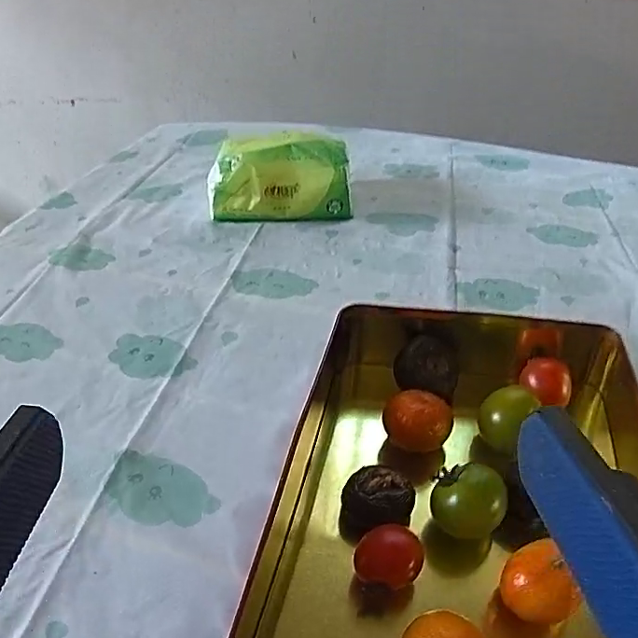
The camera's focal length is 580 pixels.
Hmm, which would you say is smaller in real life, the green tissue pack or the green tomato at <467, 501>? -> green tomato
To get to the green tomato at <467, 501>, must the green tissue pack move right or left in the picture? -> right
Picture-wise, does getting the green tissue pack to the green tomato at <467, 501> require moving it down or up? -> down
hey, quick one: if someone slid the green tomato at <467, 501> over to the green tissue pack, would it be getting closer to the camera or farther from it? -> farther
